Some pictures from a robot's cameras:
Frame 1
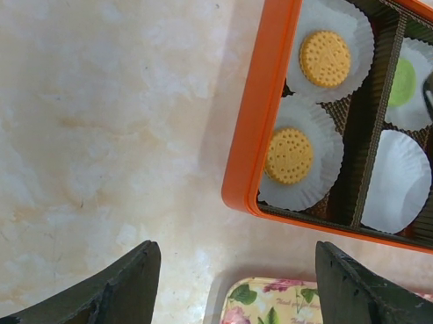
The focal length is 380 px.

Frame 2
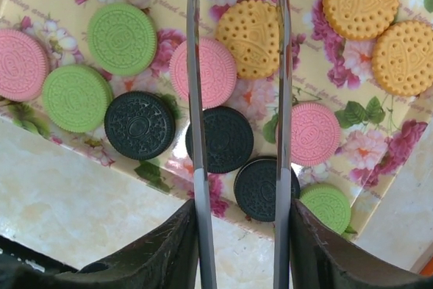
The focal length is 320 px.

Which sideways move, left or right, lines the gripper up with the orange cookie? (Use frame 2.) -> right
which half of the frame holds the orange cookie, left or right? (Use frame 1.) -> right
